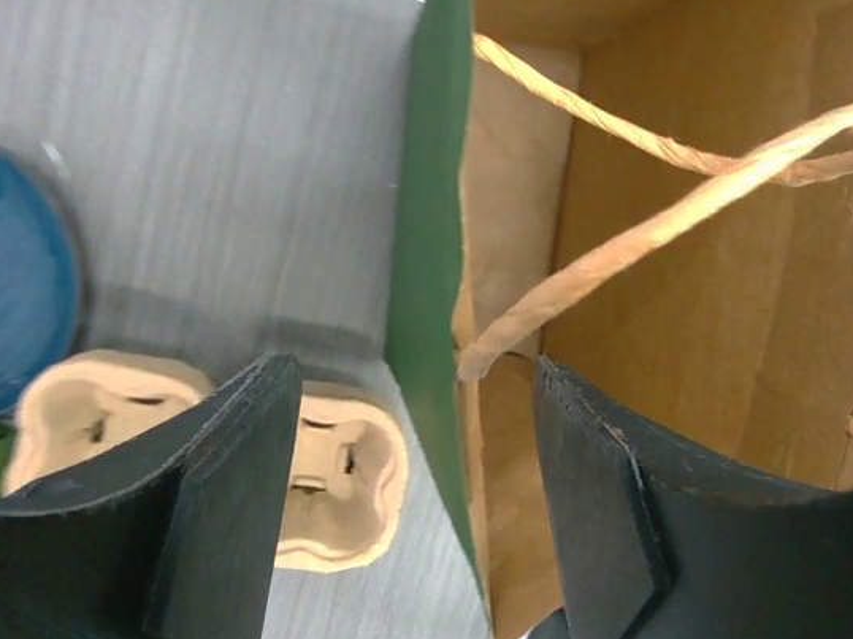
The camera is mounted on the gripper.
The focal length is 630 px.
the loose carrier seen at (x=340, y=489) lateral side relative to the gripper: left
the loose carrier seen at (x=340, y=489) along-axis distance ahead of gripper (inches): 3
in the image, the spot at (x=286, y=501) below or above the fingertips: below
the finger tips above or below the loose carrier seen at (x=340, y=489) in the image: above
